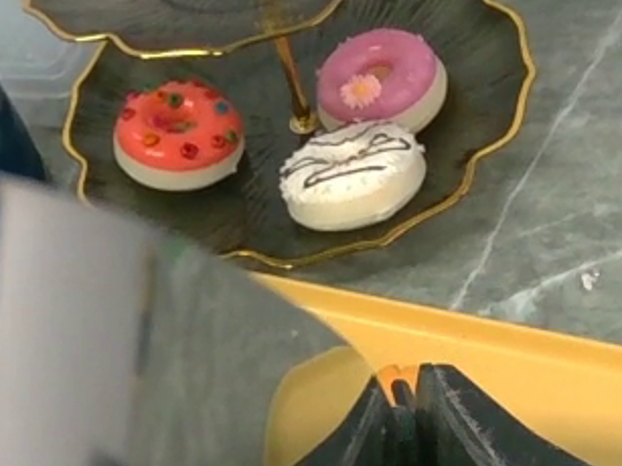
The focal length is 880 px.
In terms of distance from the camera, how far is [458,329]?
39.3cm

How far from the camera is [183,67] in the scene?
1.680 ft

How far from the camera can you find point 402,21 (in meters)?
0.500

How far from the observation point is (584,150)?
453 mm

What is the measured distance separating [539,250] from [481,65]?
0.107m

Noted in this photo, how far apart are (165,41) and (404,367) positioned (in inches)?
6.83

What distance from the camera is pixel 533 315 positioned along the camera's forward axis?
1.309ft

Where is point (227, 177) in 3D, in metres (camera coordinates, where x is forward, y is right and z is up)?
(0.468, -0.044, 0.029)

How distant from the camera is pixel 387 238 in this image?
400mm

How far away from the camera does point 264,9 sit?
1.216 feet

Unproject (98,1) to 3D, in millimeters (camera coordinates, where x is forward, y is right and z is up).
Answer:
(385, -92, 100)

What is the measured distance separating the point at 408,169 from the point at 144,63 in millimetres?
186

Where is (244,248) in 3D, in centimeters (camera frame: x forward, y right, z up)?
(43.5, -3.3, -0.8)

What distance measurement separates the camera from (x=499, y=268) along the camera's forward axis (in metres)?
0.417

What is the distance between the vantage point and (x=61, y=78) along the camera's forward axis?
51.3cm
